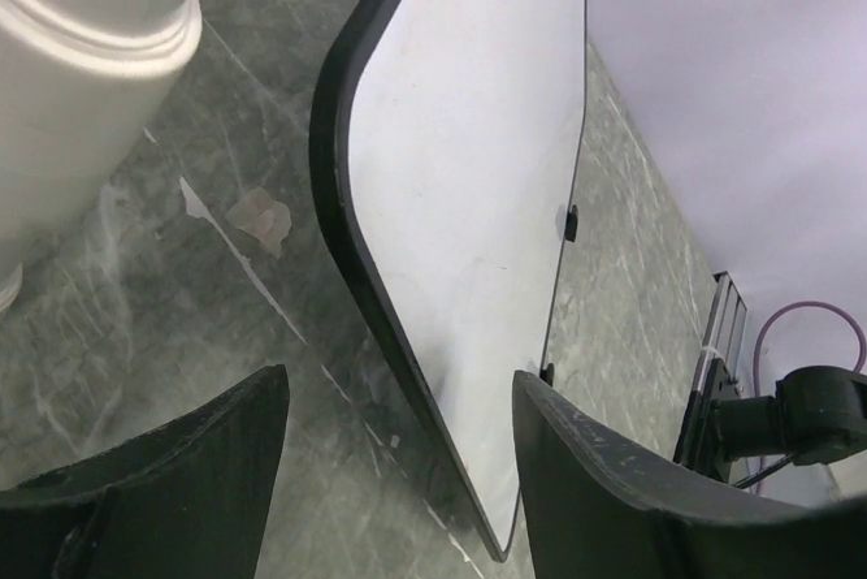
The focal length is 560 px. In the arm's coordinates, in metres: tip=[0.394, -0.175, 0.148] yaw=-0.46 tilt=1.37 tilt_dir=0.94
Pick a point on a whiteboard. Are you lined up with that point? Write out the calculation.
Whiteboard: at (467, 103)
Where the gripper would land if it went straight down: (399, 381)
Error right in the image ≈ 0.003 m
Error up in the image ≈ 0.082 m
Image right, in the arm's axes = (cos(yaw), sin(yaw)) = (cos(-0.46), sin(-0.46)) = (0.896, -0.444)
Image up, in the arm's axes = (-sin(yaw), cos(yaw)) = (0.444, 0.896)
Move = error right × image right + error up × image up = 0.003 × (0.896, -0.444) + 0.082 × (0.444, 0.896) = (0.039, 0.072) m
New position = tip + move = (0.394, -0.175) + (0.039, 0.072) = (0.433, -0.103) m
Distance to move = √(0.039² + 0.072²) = 0.082 m
Lined up (within 0.02 m)? 0.082 ≥ 0.02, so no
